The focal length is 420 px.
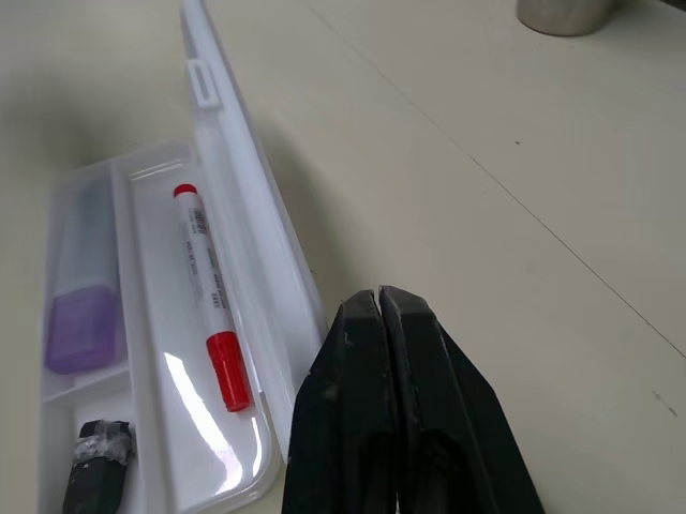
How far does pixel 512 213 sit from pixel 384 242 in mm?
74

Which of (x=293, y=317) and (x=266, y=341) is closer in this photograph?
(x=293, y=317)

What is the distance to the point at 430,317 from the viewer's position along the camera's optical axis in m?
0.076

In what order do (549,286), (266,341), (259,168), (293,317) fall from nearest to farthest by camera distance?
(293,317) < (259,168) < (266,341) < (549,286)

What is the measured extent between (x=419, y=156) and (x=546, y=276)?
0.329 ft

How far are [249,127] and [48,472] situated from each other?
0.152 meters

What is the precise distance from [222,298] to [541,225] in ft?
0.550

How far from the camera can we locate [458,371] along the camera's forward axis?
6.8 centimetres

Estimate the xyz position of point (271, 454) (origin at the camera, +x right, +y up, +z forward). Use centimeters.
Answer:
(-2.6, -7.6, 16.3)

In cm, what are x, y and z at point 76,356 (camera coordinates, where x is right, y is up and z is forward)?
(-11.1, -4.2, 17.8)

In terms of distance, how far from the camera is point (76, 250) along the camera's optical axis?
8.48 inches

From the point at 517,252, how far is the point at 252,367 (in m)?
0.141

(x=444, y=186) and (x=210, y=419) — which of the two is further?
(x=444, y=186)

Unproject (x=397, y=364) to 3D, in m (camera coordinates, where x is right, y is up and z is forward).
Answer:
(0.010, -0.017, 0.069)

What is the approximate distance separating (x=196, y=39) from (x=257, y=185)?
74 mm

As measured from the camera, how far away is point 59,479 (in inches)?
6.32

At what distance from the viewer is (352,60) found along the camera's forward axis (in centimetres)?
31.6

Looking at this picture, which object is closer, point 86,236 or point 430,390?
point 430,390

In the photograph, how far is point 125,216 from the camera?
23.2 centimetres

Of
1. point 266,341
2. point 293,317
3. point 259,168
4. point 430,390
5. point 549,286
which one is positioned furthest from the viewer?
point 549,286

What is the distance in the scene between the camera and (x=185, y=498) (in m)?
0.156

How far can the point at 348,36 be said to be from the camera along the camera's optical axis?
1.095 feet

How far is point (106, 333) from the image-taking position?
0.186m
